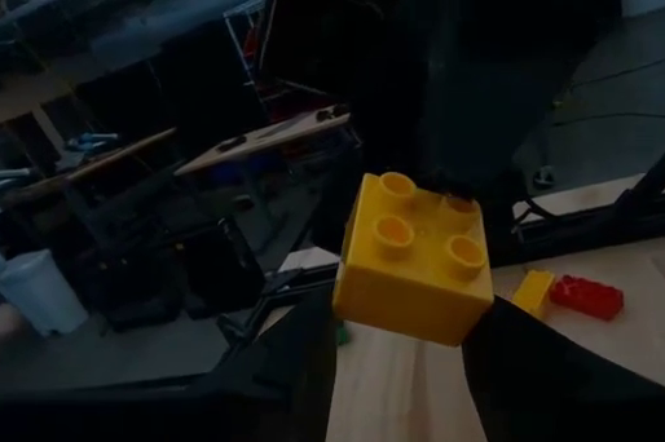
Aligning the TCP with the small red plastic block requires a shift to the right.
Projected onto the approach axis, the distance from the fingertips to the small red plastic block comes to 30.4 centimeters.
